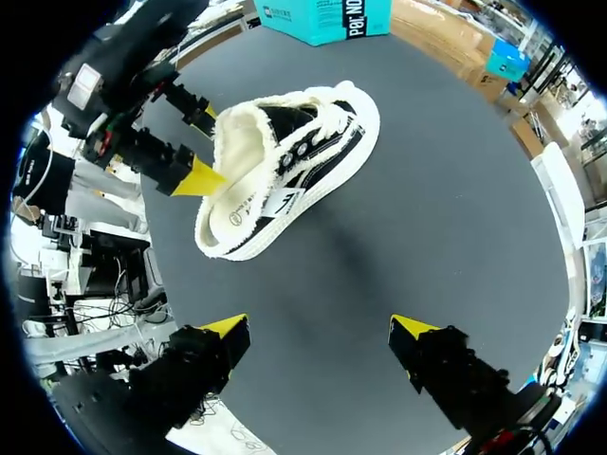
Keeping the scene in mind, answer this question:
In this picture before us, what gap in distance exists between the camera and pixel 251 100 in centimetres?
26.2

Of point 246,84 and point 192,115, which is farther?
point 246,84

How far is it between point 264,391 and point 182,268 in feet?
0.66

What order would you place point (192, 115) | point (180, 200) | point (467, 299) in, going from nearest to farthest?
point (192, 115) < point (467, 299) < point (180, 200)

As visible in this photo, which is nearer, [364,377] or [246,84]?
[364,377]

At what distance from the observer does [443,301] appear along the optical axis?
0.638ft

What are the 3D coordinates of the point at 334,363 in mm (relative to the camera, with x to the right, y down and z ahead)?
(21, 140, 199)

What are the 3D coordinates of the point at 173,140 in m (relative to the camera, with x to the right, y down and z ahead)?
(-0.277, -0.195, 0.274)

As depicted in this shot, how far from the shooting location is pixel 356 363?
0.20m

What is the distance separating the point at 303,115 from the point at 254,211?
0.306 feet

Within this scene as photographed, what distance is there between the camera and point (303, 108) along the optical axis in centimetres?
15.7

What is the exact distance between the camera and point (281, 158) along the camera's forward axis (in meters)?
0.14

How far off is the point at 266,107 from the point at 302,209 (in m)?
0.12

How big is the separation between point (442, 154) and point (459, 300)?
0.647 ft

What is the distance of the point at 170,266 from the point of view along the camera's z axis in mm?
237

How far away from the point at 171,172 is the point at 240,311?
0.18 meters

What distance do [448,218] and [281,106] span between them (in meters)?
0.22

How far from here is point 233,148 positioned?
174 mm

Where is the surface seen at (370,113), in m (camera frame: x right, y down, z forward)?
(0.060, -0.143, 0.183)

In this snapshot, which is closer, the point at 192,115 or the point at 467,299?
the point at 192,115

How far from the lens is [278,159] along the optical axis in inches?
5.26

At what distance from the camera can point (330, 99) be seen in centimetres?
15.2

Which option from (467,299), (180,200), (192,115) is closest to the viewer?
(192,115)
